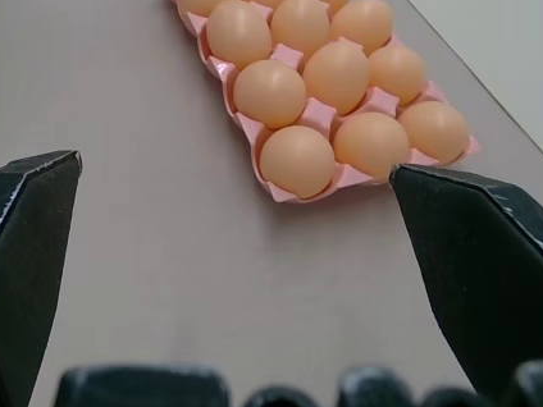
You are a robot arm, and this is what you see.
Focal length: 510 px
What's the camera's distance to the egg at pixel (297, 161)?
I'd estimate 25.3 cm.
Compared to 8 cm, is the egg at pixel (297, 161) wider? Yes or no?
no
